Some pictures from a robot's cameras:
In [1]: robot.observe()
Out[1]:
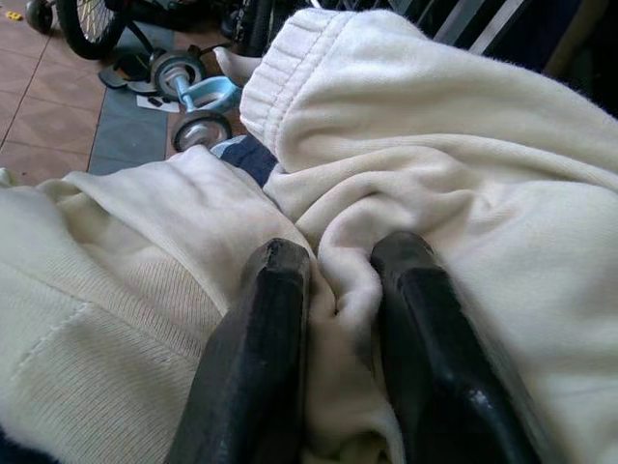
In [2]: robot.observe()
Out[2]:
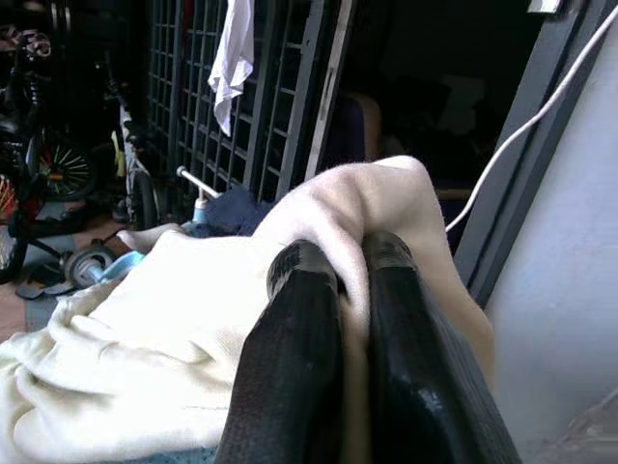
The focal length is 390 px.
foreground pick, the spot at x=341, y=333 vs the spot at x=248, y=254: spot at x=341, y=333
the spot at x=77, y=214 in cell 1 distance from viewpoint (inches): 4
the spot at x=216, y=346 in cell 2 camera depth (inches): 4
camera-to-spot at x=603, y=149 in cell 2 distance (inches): 25
